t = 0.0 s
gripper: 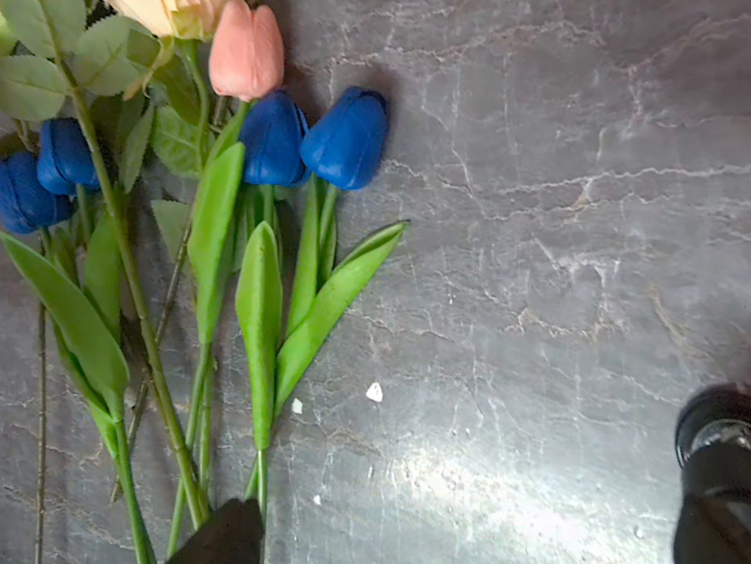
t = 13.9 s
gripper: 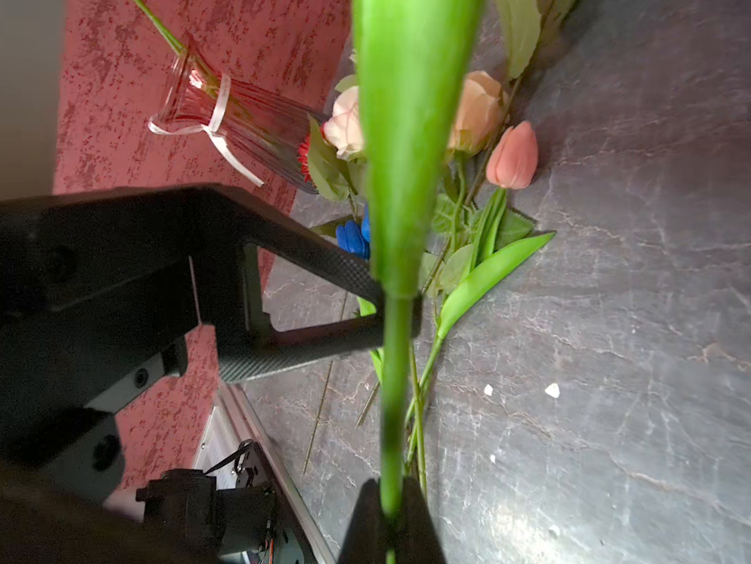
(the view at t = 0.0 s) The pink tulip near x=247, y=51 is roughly 3.3 cm across.
